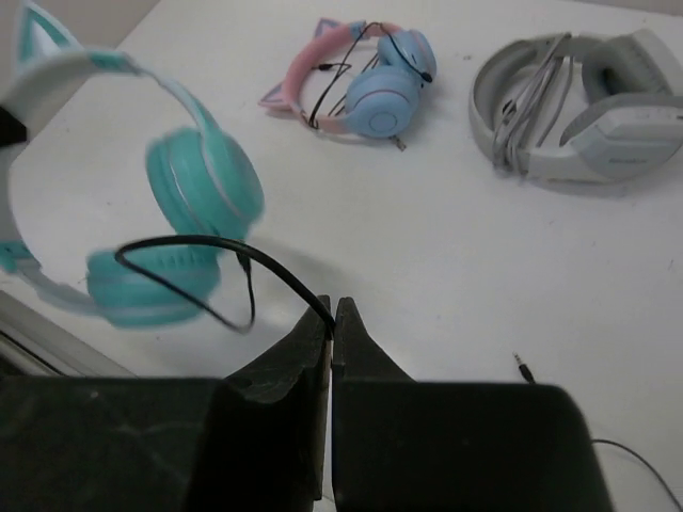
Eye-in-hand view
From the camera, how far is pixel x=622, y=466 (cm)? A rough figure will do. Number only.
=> 34
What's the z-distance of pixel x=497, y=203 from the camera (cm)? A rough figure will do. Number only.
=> 47
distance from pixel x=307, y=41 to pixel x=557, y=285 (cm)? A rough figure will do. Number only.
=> 50
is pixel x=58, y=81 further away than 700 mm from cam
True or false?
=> False
